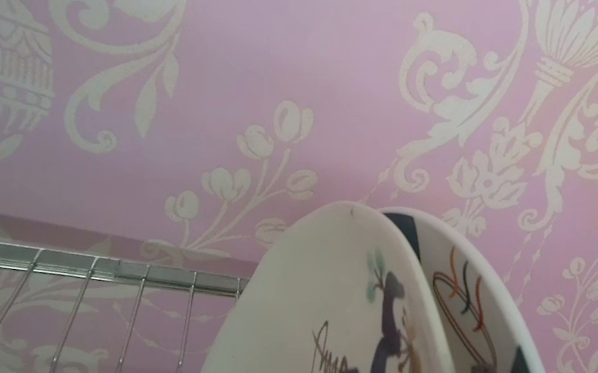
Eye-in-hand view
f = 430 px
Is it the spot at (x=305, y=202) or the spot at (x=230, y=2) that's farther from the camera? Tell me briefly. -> The farther one is the spot at (x=305, y=202).
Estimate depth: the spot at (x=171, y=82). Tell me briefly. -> 0.243 m.
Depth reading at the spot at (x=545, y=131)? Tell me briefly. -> About 0.245 m from the camera.
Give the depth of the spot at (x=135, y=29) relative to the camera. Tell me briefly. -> 0.229 m from the camera.
